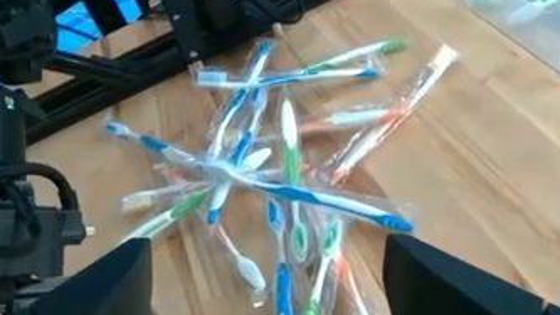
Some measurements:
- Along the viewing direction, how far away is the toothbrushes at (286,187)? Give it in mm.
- about 460 mm
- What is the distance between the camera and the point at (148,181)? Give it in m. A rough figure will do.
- about 0.55 m
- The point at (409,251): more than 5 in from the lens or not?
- no
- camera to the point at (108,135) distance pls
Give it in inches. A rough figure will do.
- about 25 in
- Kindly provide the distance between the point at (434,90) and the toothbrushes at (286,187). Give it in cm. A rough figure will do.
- about 18 cm
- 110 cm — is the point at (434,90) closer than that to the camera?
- yes
